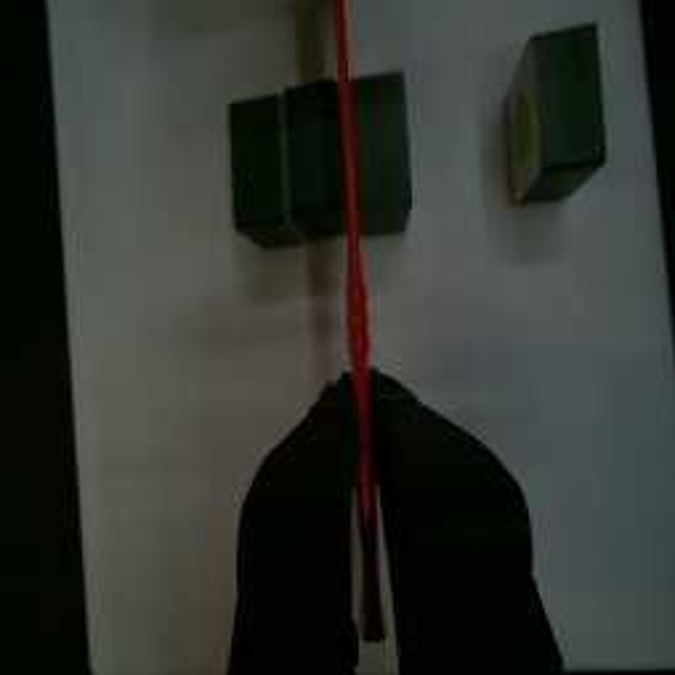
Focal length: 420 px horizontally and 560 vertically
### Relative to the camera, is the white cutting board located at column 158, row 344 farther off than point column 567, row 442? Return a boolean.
true

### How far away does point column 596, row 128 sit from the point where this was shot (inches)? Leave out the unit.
5.4

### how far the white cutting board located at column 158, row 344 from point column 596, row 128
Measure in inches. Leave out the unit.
7.6

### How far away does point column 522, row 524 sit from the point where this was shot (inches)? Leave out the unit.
2.8

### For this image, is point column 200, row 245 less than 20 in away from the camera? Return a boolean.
true

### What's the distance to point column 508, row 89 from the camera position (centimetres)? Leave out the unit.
17.6

